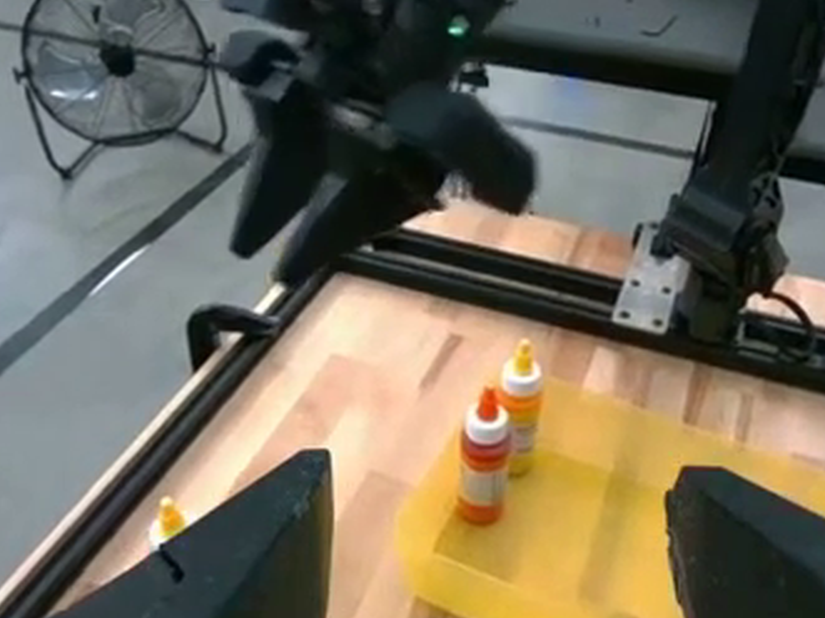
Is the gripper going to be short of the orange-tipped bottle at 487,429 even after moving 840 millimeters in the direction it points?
nope

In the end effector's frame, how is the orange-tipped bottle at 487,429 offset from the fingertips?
right: 22 millimeters, down: 175 millimeters and forward: 383 millimeters

